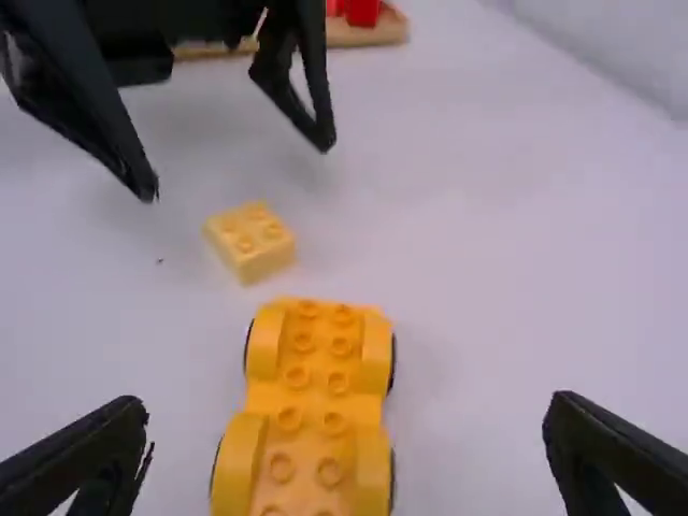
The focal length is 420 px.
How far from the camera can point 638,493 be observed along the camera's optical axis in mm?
66

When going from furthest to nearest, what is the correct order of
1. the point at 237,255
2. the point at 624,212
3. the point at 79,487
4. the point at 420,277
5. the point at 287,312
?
the point at 624,212, the point at 420,277, the point at 237,255, the point at 287,312, the point at 79,487

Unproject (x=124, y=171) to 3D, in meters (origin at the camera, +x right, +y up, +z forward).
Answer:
(-0.086, 0.036, 0.162)

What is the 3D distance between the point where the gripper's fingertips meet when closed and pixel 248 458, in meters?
0.054

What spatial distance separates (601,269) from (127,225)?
0.275 meters

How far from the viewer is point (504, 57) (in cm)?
44.2

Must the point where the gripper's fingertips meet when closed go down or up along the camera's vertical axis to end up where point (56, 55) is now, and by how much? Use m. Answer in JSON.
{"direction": "up", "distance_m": 0.104}

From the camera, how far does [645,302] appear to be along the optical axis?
23.1 cm

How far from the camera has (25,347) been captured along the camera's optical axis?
0.185m

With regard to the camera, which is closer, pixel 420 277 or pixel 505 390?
pixel 505 390

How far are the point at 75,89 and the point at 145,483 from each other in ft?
0.472

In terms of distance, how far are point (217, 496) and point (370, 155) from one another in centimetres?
23.6

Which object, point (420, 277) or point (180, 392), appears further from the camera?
point (420, 277)

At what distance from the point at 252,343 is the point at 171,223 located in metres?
0.117

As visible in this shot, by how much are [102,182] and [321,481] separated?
225mm

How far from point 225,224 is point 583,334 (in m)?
0.191

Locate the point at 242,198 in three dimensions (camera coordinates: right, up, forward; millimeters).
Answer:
(-64, 40, 261)

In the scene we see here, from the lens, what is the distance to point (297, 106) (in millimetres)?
231

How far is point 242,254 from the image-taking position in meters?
0.204

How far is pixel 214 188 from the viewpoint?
26.5 centimetres

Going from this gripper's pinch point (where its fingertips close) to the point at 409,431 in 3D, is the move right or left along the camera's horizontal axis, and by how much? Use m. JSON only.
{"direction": "right", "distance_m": 0.026}

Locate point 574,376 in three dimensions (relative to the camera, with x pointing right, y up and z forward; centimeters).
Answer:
(10.8, -5.4, 19.7)

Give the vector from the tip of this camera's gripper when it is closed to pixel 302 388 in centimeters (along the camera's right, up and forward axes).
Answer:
(-1.7, -1.2, 6.3)

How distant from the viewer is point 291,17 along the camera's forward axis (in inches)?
8.25

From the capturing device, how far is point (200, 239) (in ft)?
0.773

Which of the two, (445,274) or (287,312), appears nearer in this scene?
(287,312)

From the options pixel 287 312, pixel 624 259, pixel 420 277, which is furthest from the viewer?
pixel 624 259
